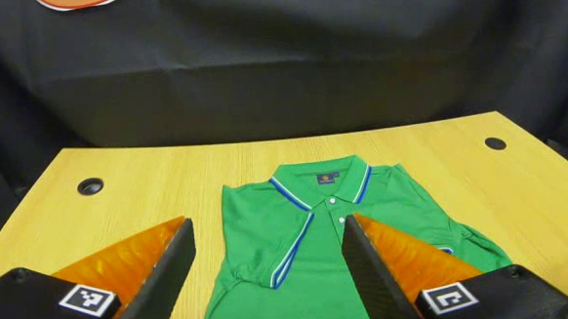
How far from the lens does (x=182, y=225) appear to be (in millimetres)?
143

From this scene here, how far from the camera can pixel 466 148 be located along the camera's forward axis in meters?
0.58

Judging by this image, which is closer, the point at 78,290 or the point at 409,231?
the point at 78,290

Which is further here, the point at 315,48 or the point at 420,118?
the point at 420,118

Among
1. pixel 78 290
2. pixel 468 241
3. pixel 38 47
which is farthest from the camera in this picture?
pixel 38 47

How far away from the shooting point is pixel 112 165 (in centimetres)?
56.2

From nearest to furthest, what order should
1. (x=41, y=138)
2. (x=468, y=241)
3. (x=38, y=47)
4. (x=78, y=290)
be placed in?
(x=78, y=290) < (x=468, y=241) < (x=38, y=47) < (x=41, y=138)

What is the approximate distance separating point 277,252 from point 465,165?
390 millimetres

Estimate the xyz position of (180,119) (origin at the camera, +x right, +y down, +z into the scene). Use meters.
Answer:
(-0.208, -0.086, 0.597)

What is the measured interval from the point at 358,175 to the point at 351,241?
399 millimetres

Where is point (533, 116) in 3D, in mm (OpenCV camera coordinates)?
(763, -98, 726)

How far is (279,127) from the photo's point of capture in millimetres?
640

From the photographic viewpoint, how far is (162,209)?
46.8 centimetres

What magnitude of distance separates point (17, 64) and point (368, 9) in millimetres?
724

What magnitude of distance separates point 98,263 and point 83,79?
0.56m

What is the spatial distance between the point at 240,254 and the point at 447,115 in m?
0.59

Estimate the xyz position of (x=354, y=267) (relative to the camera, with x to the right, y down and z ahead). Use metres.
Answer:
(0.032, 0.058, 0.134)

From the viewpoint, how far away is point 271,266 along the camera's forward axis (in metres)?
0.37

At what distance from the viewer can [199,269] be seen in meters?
0.37

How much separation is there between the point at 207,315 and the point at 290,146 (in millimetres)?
407

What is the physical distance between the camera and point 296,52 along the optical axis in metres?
0.53

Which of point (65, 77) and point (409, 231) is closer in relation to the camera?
point (409, 231)

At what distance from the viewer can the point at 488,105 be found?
0.68 meters
